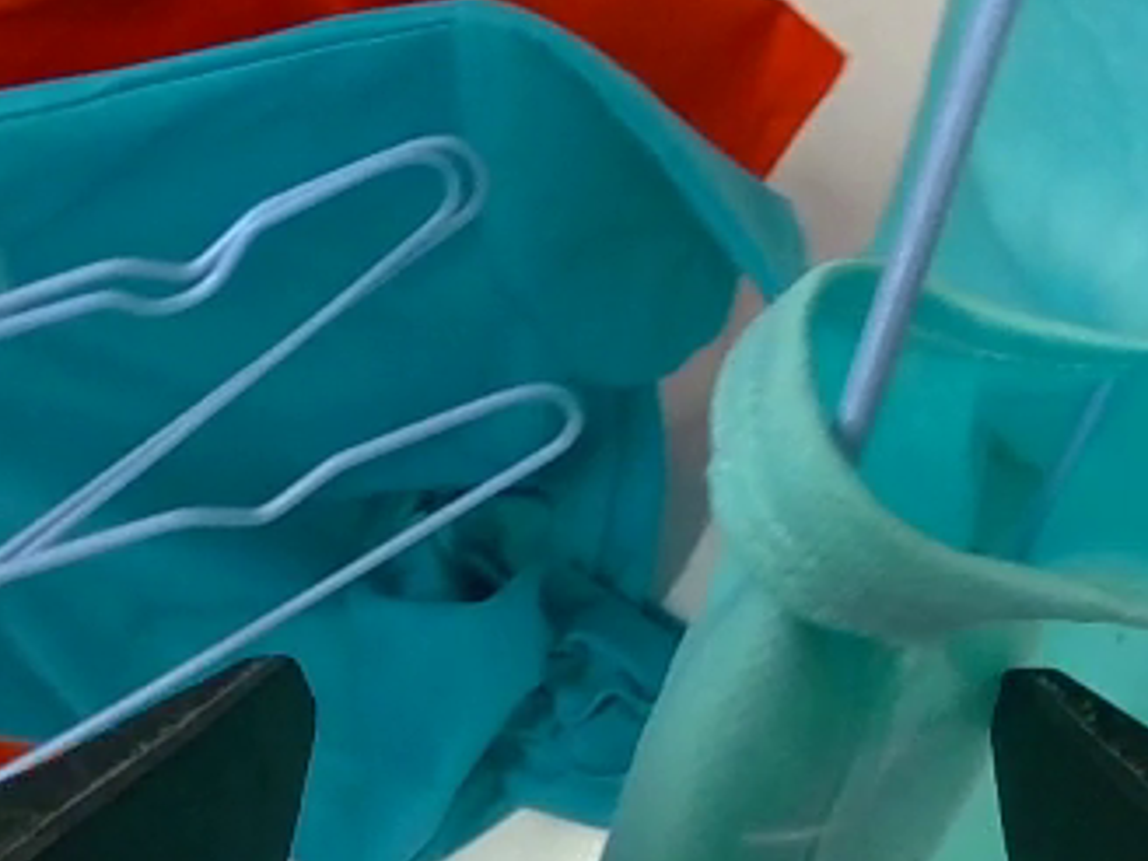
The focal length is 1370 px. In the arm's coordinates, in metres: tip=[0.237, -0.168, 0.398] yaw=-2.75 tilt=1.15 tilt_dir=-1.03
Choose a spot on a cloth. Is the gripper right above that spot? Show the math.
Cloth: pixel (610, 246)
Spot straight below the gripper: (1011, 823)
Offset right in the picture ≈ -0.087 m
Offset up in the picture ≈ 0.160 m
Picture right, in the arm's axes = (cos(yaw), sin(yaw)) = (cos(-2.75), sin(-2.75)) = (-0.924, -0.382)
Picture up, in the arm's axes = (-sin(yaw), cos(yaw)) = (0.382, -0.924)
Move = offset right × picture right + offset up × picture up = -0.087 × (-0.924, -0.382) + 0.160 × (0.382, -0.924) = (0.142, -0.115) m
Target = tip + move = (0.237, -0.168) + (0.142, -0.115) = (0.379, -0.283) m
Distance to move = √(0.142² + (-0.115)²) = 0.183 m
Lined up (within 0.02 m)? 0.183 ≥ 0.02, so no
